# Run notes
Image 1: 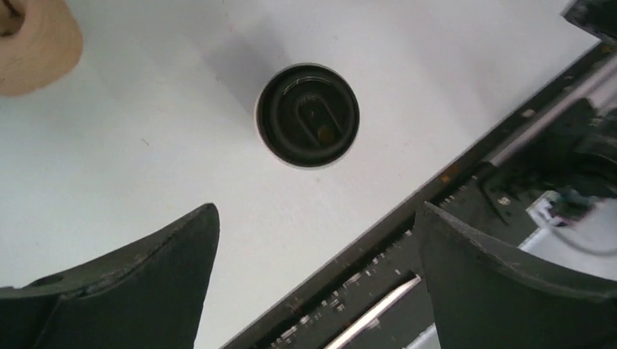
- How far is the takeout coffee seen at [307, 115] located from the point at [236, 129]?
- approx 0.140m
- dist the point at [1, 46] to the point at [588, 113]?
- Straight line: 0.638m.
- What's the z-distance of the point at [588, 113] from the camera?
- I'd estimate 0.472m.
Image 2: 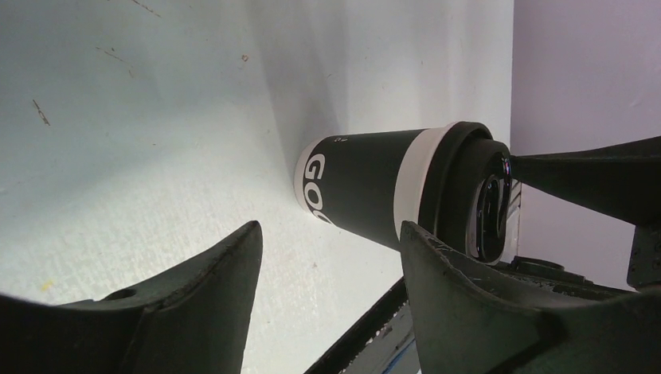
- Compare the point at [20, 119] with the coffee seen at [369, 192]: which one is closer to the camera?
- It's the point at [20, 119].
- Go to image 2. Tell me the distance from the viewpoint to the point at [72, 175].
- Estimated at 0.152m.
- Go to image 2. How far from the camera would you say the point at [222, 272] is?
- Approximately 0.096m.
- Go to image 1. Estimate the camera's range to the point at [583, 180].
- Close to 0.368m.
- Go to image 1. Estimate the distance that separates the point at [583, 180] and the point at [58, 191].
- I'd say 0.553m.
